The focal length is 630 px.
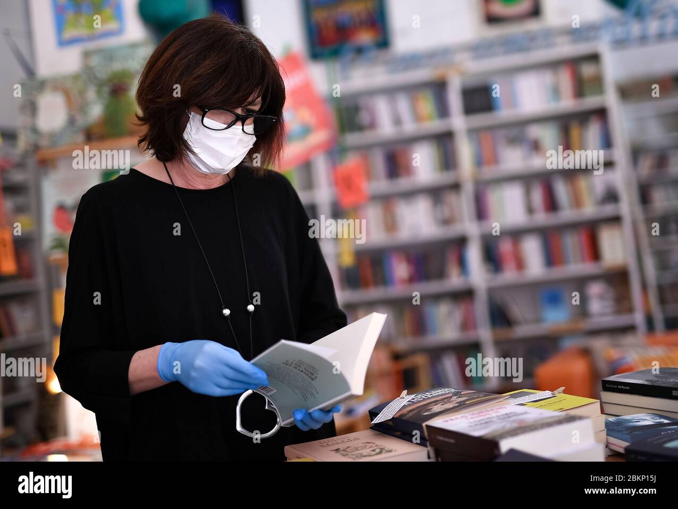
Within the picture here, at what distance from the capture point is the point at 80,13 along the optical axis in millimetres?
3714

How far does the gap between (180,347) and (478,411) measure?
0.52 m

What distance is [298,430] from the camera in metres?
1.35

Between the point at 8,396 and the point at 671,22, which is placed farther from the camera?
the point at 671,22

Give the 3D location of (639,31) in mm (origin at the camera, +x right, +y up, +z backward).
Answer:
(2451, 1812, -5121)

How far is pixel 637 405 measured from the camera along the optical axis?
3.94ft

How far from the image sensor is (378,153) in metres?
4.94

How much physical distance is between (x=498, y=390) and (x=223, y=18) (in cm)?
415

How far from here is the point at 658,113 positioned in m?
5.28

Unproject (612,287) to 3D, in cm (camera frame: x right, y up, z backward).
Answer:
(207, -25, -476)

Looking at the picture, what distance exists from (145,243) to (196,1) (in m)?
2.91

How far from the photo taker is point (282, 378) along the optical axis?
1061 mm

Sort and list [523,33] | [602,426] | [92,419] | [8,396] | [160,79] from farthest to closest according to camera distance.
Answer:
1. [523,33]
2. [8,396]
3. [92,419]
4. [160,79]
5. [602,426]

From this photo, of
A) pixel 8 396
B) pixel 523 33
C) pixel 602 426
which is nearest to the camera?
pixel 602 426

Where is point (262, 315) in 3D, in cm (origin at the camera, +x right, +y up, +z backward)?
(-16, -13, -135)

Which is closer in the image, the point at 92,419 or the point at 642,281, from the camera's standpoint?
the point at 92,419

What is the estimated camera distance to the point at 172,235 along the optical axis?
1303 millimetres

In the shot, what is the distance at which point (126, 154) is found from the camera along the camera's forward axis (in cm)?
362

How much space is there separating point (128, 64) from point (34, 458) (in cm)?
211

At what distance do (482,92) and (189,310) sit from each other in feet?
13.4

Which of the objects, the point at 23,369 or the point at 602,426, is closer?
the point at 602,426

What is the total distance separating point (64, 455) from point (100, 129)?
5.82 feet
